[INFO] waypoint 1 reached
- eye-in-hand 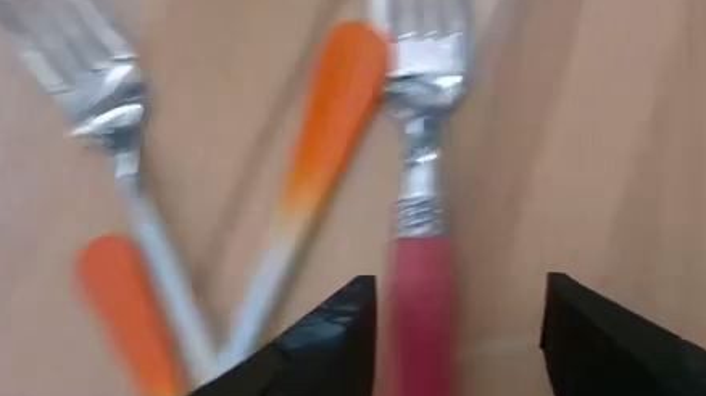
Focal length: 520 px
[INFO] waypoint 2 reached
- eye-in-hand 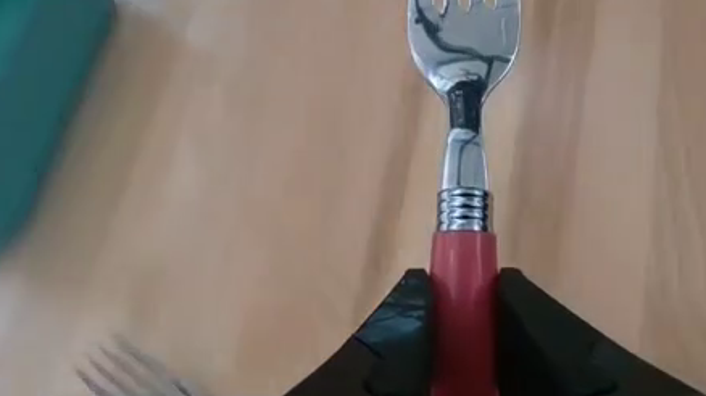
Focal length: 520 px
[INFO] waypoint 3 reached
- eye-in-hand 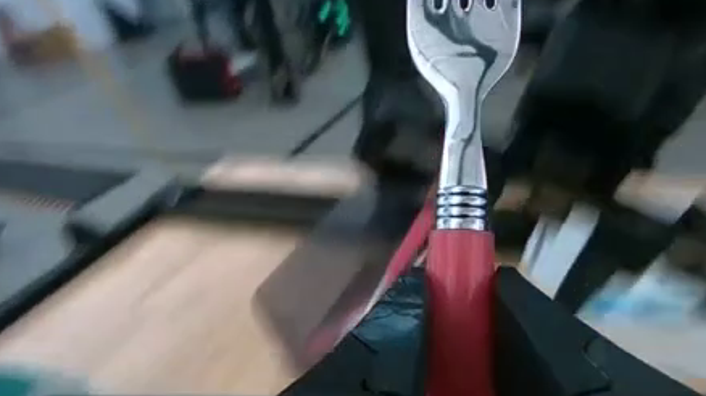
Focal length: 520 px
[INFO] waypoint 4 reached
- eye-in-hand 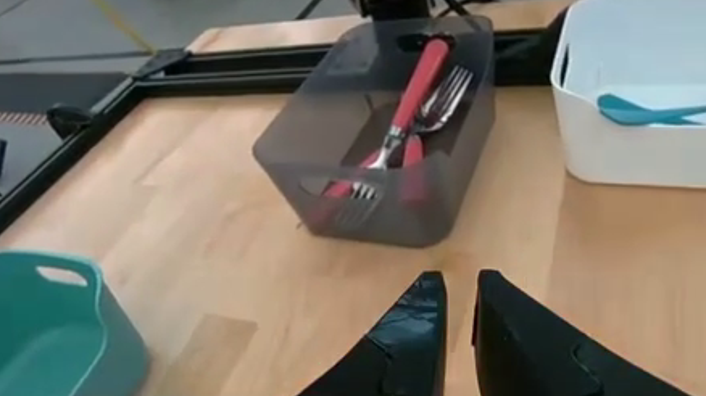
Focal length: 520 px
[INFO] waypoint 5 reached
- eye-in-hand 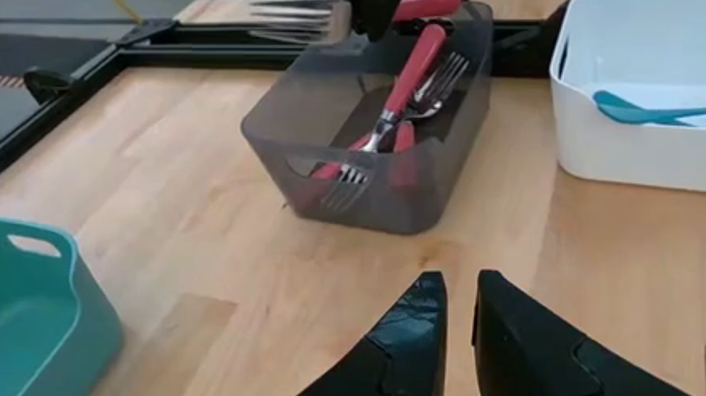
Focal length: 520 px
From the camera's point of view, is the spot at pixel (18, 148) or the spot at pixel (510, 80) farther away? the spot at pixel (18, 148)
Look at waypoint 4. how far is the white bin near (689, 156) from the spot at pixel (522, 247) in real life 120 mm
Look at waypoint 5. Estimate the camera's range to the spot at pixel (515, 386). 71 mm
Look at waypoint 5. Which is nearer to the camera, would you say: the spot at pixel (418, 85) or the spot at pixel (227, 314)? the spot at pixel (227, 314)
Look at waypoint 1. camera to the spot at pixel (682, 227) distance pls 108 mm
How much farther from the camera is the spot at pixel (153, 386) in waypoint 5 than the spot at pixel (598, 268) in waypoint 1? 219 mm
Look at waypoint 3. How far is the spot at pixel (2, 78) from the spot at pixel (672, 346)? 6653 mm
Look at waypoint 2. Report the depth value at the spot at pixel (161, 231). 240 mm
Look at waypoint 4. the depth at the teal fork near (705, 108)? 352 mm
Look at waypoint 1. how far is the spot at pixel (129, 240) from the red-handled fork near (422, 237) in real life 74 mm
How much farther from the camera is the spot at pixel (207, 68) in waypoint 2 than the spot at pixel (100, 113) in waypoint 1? 122 mm
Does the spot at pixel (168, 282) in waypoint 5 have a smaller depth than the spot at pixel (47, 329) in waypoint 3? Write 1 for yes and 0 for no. 1
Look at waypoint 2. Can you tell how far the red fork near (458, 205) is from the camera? 97 mm
